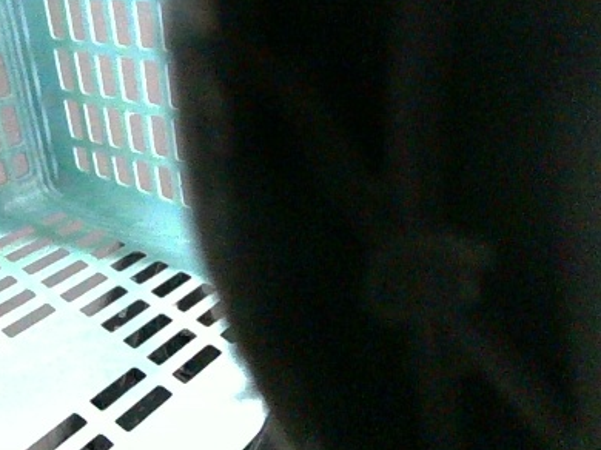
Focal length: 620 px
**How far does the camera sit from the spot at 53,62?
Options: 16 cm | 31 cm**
31 cm

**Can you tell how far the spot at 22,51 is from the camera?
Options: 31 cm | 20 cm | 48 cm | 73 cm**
31 cm

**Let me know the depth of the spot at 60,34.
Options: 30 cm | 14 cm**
30 cm

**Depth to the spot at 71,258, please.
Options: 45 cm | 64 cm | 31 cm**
31 cm

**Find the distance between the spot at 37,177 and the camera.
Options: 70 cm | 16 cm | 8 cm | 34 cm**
34 cm

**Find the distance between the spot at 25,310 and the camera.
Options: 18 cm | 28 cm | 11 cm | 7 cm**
28 cm

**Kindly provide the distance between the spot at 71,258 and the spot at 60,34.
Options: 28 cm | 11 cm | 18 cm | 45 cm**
11 cm

